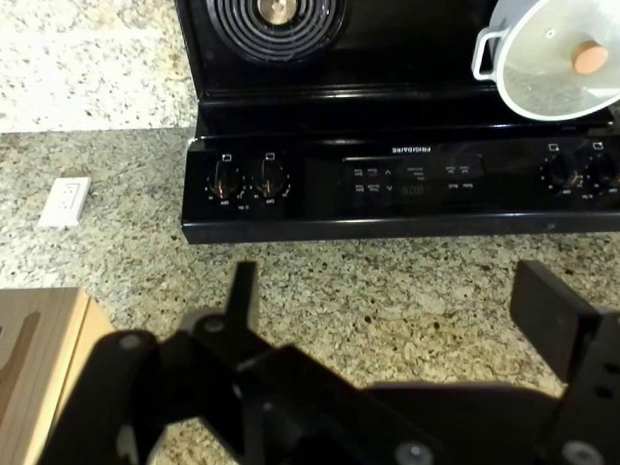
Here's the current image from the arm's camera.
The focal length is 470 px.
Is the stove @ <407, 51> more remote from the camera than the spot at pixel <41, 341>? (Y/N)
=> Y
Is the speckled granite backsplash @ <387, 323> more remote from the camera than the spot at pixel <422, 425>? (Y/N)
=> Y
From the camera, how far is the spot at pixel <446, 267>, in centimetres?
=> 78.6 centimetres
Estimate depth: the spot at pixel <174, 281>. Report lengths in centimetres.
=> 77.9 centimetres
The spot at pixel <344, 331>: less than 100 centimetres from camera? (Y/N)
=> Y
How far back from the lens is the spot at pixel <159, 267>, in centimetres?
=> 79.5 centimetres
